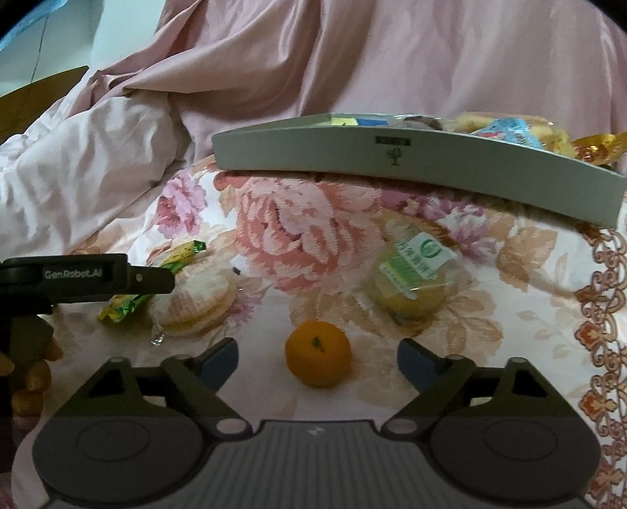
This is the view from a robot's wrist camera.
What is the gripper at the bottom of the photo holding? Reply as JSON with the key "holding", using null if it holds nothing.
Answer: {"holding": null}
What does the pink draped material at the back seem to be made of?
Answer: It seems to be made of soft, smooth fabric.
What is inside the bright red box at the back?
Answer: The box is grey-green, not red; it holds wrapped items.
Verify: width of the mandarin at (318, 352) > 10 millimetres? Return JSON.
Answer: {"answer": true}
